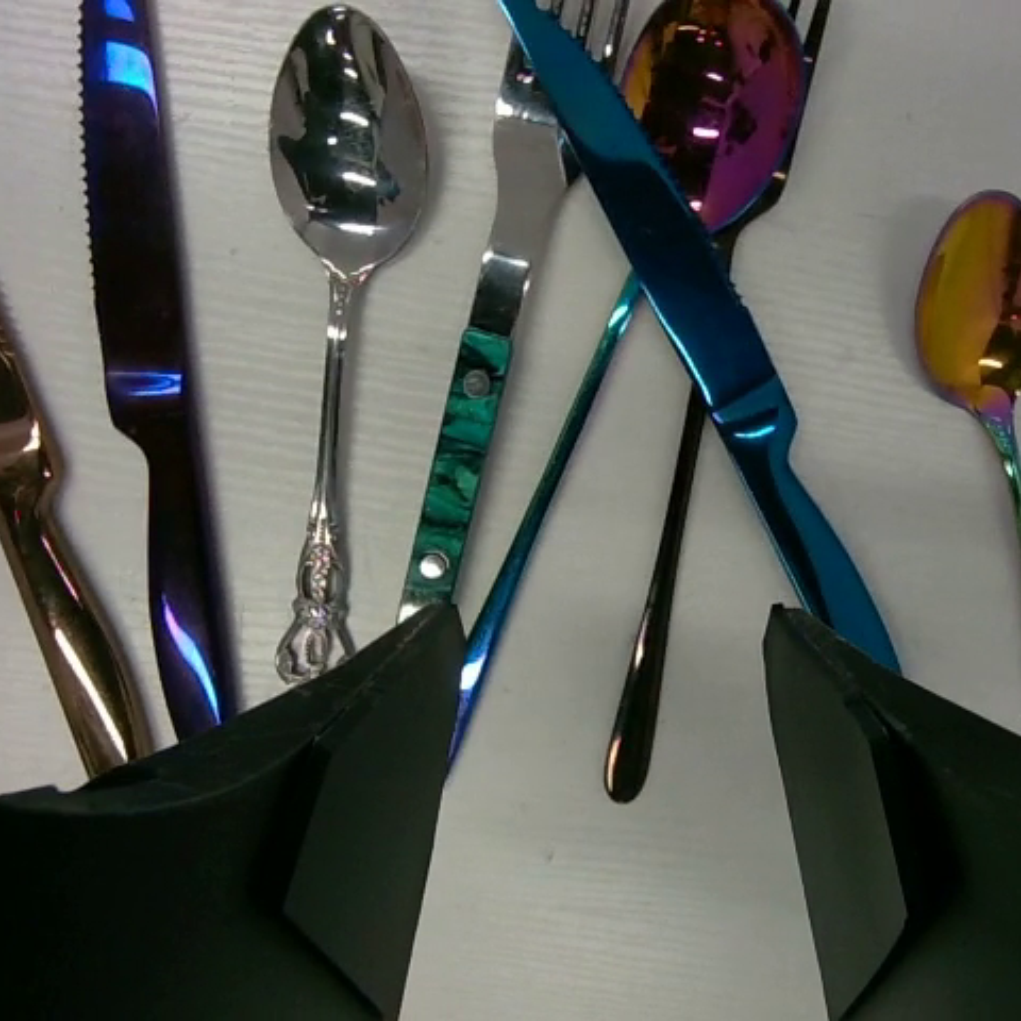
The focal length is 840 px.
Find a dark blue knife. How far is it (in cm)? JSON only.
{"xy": [709, 324], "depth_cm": 19.7}
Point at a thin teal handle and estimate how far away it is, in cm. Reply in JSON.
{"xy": [486, 632], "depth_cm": 21.5}
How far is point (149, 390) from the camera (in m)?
0.199
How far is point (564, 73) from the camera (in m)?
0.182
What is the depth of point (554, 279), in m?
0.198
